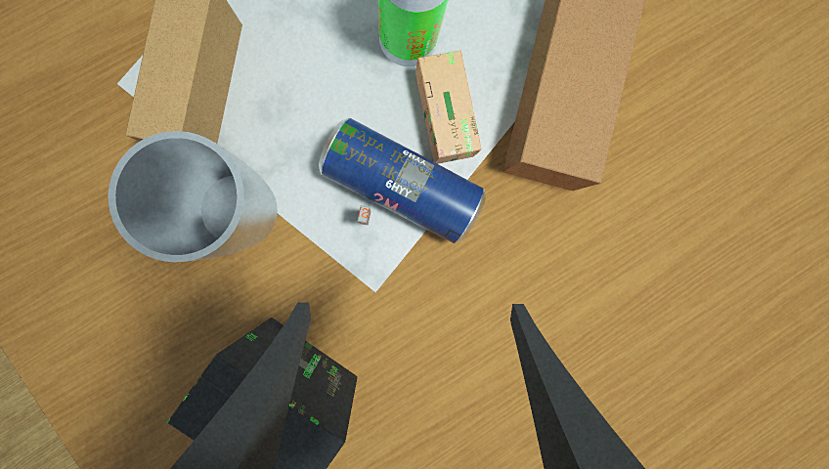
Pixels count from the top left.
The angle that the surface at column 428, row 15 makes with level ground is 90 deg.
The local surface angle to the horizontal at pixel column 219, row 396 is 0 deg.
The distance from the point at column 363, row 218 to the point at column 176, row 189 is 14.4 cm.
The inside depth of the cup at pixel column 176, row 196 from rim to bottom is 11.4 cm.
